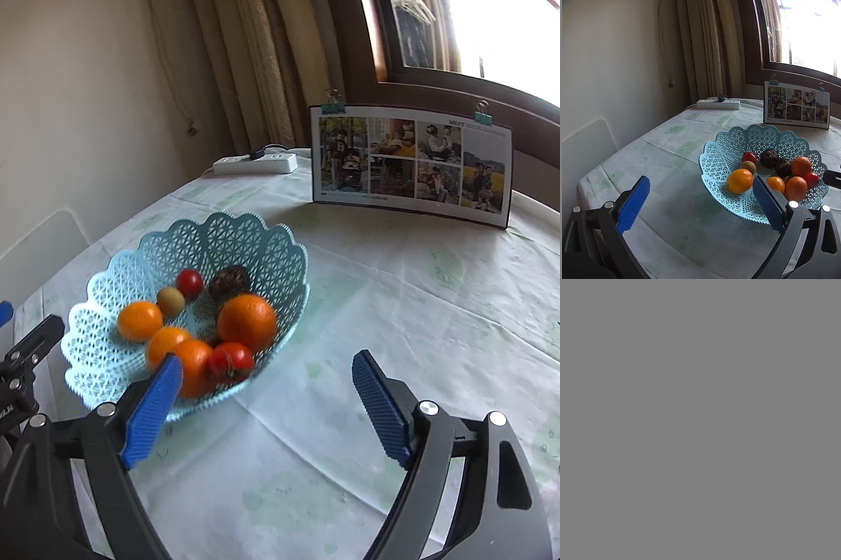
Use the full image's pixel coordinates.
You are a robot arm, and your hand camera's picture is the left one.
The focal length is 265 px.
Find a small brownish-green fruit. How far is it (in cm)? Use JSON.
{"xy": [171, 300], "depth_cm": 23.0}
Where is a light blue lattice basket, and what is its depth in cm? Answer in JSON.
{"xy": [227, 241], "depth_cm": 26.8}
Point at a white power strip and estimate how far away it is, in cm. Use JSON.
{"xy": [255, 164], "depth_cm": 49.6}
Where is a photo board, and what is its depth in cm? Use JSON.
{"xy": [412, 164], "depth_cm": 28.2}
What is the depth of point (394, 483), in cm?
11.0
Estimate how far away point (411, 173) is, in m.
0.29
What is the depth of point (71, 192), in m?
0.57
